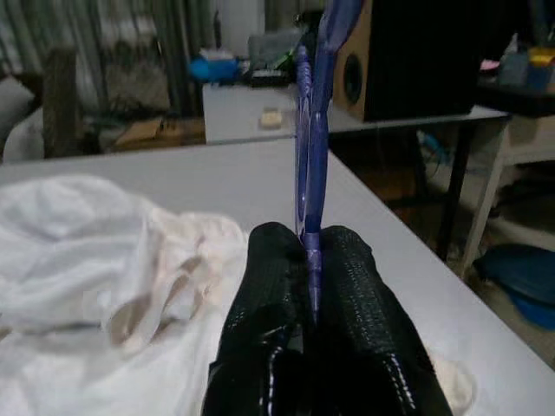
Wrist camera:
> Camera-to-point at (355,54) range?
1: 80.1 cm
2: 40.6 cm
1
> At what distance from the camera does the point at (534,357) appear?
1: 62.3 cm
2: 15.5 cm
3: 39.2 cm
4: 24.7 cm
4
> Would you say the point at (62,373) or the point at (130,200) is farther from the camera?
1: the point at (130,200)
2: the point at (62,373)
1
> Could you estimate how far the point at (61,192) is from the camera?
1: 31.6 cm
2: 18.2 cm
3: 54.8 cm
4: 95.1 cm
1
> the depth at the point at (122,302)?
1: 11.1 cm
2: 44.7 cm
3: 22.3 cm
3
